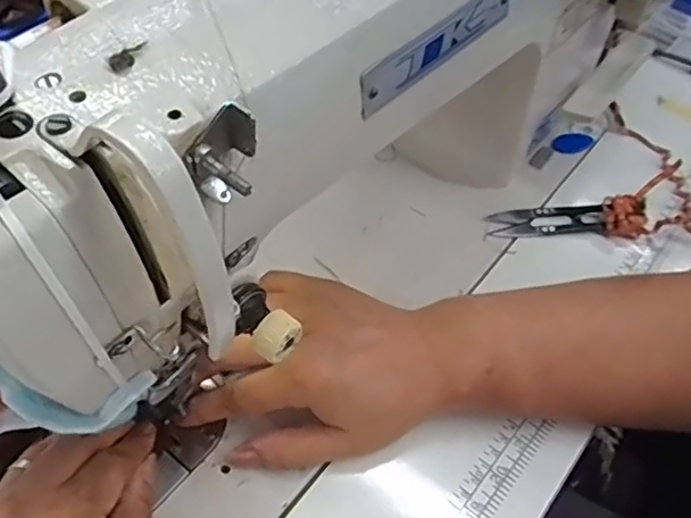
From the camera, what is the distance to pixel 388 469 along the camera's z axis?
1.164 feet

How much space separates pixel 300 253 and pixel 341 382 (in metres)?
0.129

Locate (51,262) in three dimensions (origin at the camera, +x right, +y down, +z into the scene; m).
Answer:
(-0.084, 0.001, 0.191)

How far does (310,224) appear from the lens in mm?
451

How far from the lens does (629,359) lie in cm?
34.8

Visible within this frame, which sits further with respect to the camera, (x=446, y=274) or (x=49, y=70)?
(x=446, y=274)

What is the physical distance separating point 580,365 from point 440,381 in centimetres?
7.7

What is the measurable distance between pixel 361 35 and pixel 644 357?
0.230 metres

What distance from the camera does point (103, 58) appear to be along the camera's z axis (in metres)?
0.209

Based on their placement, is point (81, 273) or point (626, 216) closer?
point (81, 273)

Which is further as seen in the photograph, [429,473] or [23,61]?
[429,473]

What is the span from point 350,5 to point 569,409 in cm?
23.7

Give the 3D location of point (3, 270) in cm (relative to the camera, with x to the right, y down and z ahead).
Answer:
(-9.2, 0.3, 18.2)

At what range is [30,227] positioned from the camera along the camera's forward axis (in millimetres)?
183

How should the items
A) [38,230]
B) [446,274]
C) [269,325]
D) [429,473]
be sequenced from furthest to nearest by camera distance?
[446,274], [429,473], [269,325], [38,230]

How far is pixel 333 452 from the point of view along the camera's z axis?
1.131 ft

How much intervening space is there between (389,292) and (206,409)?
5.56 inches

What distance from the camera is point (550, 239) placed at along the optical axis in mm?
450

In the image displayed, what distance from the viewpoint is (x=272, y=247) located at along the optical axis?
439 mm

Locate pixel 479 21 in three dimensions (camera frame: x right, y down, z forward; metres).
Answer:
(0.061, -0.108, 0.296)

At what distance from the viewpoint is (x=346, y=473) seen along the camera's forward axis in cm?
35.5

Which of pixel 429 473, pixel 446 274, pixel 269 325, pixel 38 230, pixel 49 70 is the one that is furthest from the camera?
pixel 446 274

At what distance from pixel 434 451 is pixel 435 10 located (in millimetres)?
228
